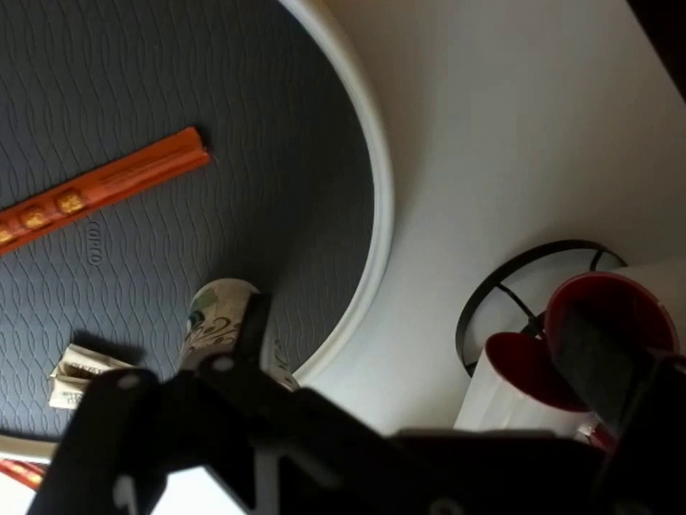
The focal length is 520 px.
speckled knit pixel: can't see any speckled knit
distance camera to the spot at pixel (579, 202): 48.1 cm
the spot at pixel (549, 400) ↔ the cup seen at (214, 321) distance: 24.3 cm
camera range to the spot at pixel (536, 260): 49.8 cm
